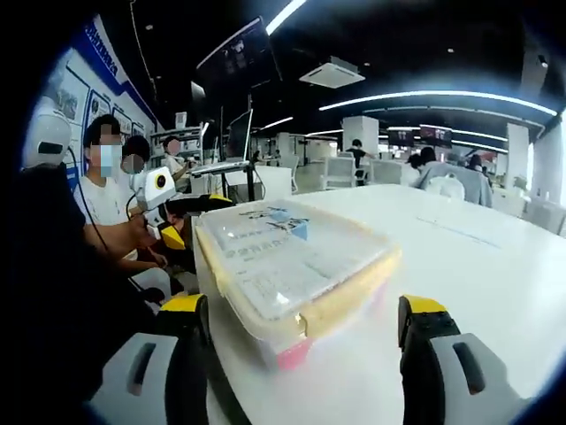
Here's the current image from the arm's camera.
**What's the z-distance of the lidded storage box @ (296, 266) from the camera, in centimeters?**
13.9 centimeters

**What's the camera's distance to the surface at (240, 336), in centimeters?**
15.4 centimeters

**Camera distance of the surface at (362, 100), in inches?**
151.7 inches

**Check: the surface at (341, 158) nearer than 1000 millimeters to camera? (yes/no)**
No

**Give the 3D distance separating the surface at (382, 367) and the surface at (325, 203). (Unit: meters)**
0.548 meters

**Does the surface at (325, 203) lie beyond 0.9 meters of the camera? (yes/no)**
No

